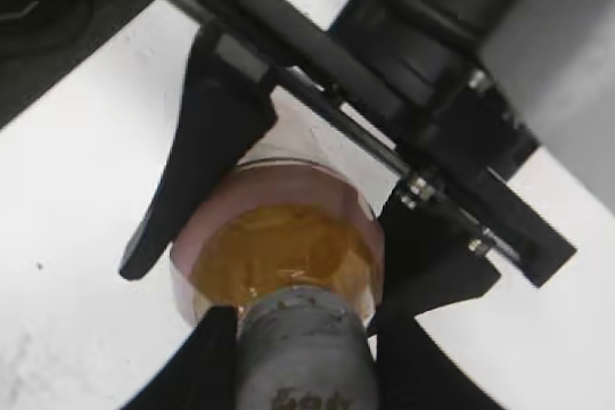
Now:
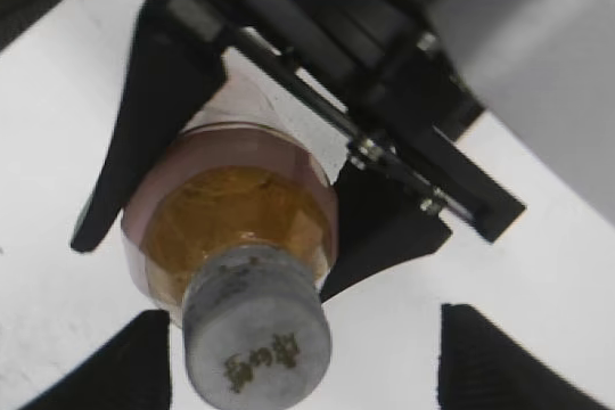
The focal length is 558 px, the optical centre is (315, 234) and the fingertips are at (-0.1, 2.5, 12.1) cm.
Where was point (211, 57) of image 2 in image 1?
[259, 97]
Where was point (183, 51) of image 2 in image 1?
[232, 92]
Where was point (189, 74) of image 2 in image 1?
[239, 114]
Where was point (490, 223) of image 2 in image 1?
[538, 266]
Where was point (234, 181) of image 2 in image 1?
[284, 217]
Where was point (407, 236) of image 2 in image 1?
[455, 275]
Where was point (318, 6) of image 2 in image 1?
[364, 46]
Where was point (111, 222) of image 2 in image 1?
[160, 251]
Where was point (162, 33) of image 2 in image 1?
[211, 77]
